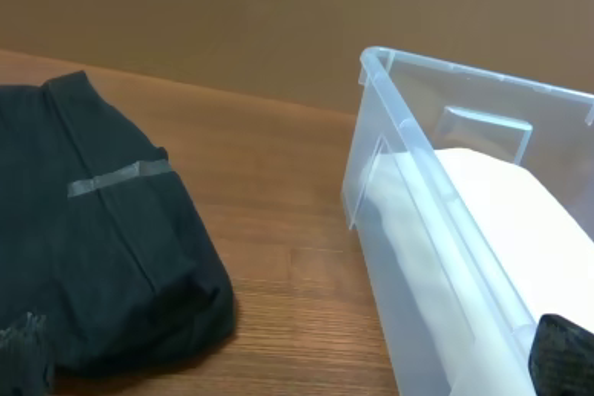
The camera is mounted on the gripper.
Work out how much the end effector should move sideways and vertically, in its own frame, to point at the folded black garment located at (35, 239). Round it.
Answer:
It's 6 inches to the left and 4 inches down.
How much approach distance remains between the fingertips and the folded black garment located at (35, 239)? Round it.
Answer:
6 inches.
